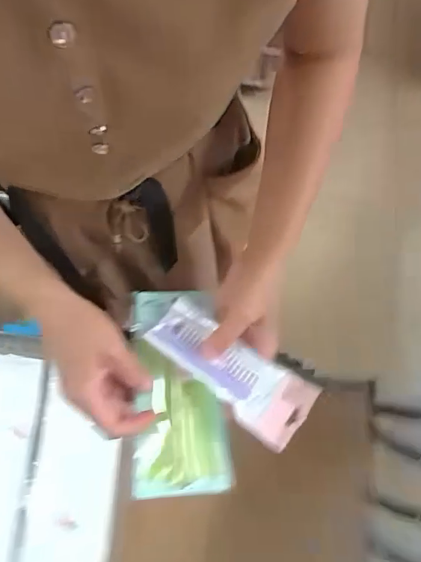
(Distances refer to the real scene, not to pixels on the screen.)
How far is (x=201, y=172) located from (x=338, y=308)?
3.146 feet

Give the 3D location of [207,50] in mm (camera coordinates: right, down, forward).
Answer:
(-1, -126, 224)

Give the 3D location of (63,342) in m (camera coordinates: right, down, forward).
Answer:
(-0.120, 0.050, 0.335)

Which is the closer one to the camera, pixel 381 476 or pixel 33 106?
pixel 33 106

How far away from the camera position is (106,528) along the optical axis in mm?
529

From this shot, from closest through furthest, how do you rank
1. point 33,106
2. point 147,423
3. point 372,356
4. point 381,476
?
point 33,106 → point 147,423 → point 381,476 → point 372,356

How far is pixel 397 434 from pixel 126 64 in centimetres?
45.3

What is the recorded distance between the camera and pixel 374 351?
3.921 feet

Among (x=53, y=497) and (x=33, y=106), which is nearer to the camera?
(x=33, y=106)

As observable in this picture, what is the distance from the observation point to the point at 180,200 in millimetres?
433

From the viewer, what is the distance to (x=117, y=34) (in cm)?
21.1

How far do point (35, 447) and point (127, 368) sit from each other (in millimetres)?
276

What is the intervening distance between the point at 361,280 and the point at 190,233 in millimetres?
923

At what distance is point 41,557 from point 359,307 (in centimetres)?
103.2

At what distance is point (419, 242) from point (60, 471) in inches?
73.44

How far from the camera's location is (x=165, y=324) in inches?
14.59

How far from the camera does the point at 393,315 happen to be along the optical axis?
4.048 ft

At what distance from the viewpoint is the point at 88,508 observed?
20.94 inches

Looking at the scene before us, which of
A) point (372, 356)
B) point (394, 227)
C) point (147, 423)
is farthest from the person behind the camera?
point (394, 227)

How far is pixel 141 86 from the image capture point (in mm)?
241

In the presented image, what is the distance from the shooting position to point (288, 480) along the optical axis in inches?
21.81

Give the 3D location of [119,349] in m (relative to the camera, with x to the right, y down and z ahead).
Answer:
(-0.074, 0.056, 0.337)

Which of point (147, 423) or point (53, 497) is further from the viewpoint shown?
point (53, 497)
